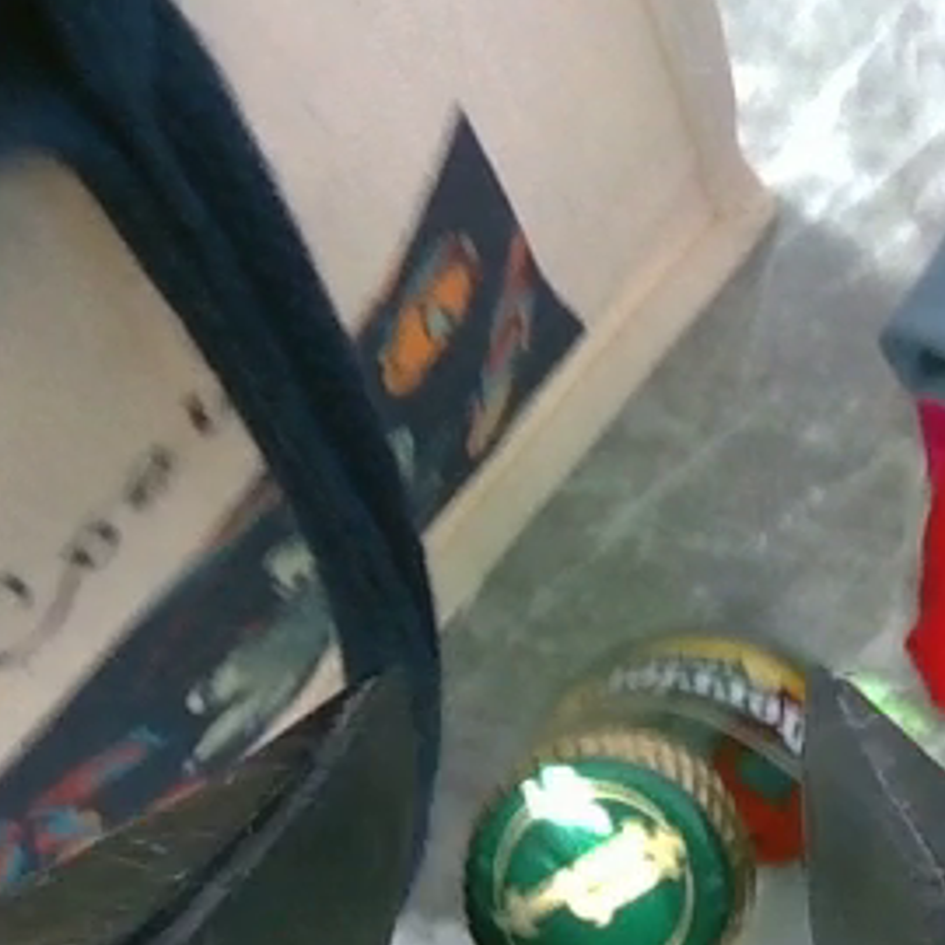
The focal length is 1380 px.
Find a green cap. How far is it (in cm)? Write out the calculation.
Location: (610, 869)
Edges: (467, 878), (754, 878)
Size in the image = 754 - 467 = 287 px
Actual size ≈ 2.7 cm
Depth = focal length * actual size / size in the image = 1380 * 2.7 / 287 = 13.0 cm
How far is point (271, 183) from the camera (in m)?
0.10
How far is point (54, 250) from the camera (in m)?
0.10
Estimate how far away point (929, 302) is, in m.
0.26
